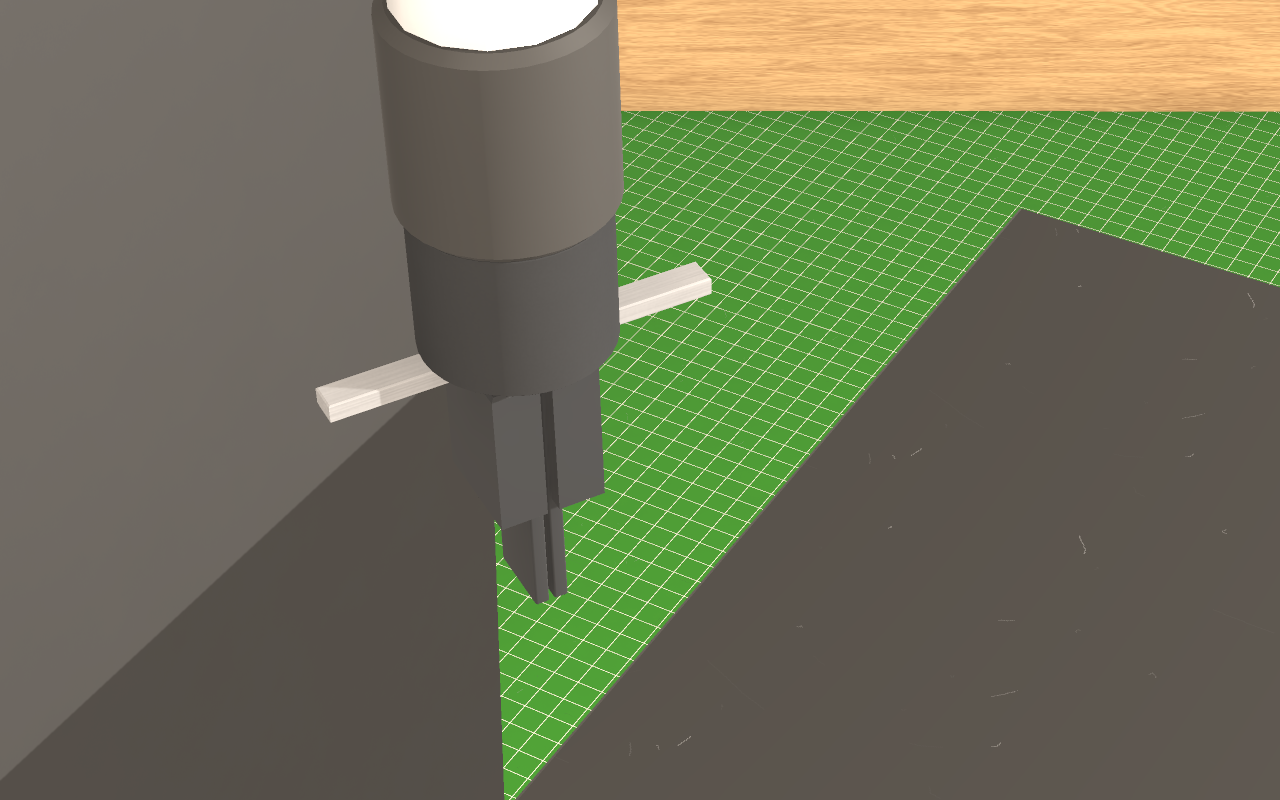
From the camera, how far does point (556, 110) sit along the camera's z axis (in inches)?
25.45

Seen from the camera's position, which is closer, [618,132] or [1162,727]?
[618,132]

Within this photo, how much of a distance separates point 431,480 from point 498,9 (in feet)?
3.01

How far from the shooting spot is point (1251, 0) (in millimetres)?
2905

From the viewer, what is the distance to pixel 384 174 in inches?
54.19

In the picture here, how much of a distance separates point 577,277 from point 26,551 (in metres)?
0.59

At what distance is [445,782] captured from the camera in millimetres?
1681

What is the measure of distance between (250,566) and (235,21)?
31.2 cm

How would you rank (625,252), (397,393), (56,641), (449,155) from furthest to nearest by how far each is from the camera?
(625,252)
(56,641)
(397,393)
(449,155)

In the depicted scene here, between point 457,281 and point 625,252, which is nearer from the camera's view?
point 457,281

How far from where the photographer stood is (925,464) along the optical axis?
111.9cm

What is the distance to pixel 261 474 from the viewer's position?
4.471 ft

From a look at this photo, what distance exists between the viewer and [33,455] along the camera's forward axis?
3.885 feet

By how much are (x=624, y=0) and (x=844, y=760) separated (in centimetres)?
200.6

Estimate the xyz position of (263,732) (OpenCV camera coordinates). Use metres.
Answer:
(-0.208, 0.184, 1.451)

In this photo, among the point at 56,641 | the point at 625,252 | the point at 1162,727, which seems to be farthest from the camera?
the point at 625,252

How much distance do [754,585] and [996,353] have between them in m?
0.20

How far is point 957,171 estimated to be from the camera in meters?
2.89

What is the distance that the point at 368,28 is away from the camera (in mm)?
1318

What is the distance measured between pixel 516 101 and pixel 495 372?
0.09 m

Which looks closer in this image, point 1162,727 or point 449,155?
point 449,155

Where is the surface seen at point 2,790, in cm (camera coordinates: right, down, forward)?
(-30.2, 18.5, 124.6)

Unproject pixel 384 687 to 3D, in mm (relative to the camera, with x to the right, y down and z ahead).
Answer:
(-152, 171, 1563)
